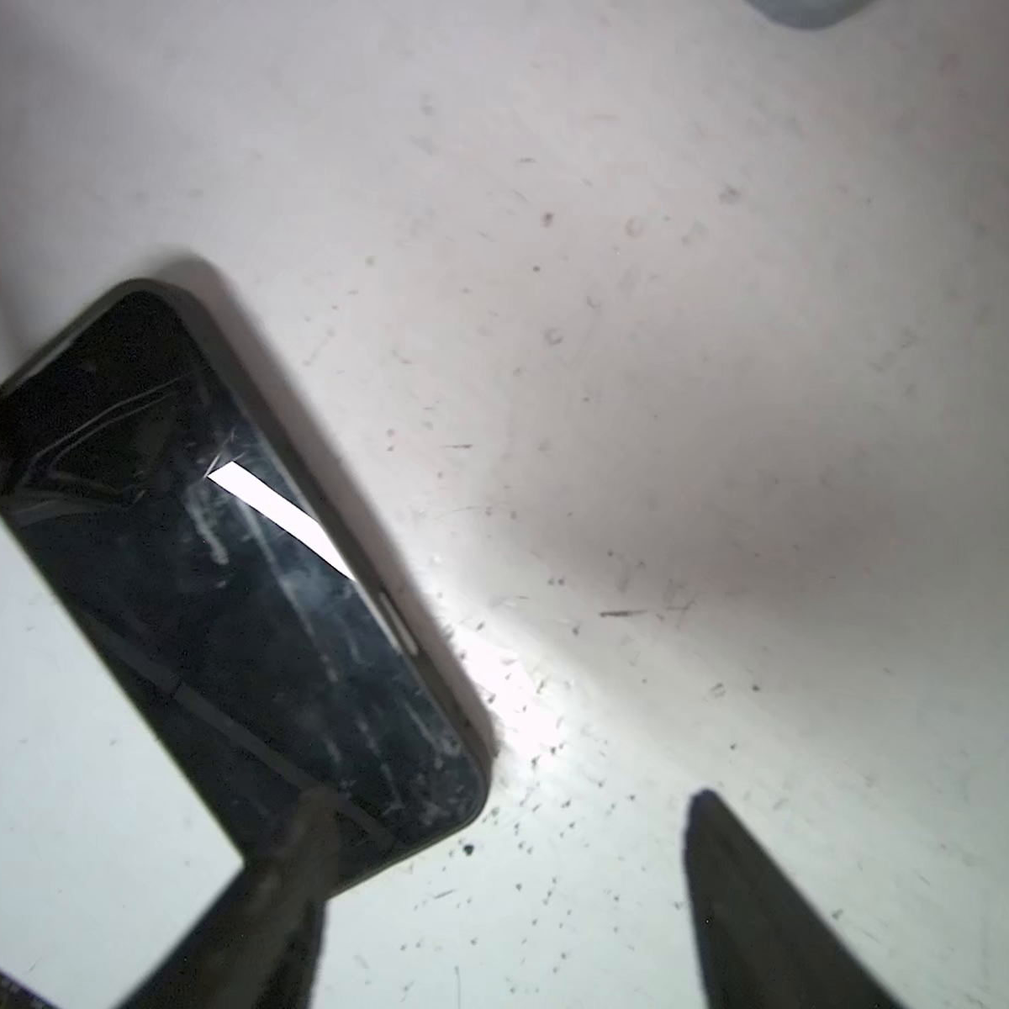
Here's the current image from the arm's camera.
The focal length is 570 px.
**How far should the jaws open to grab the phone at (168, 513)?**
74 mm

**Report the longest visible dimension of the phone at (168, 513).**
150 mm

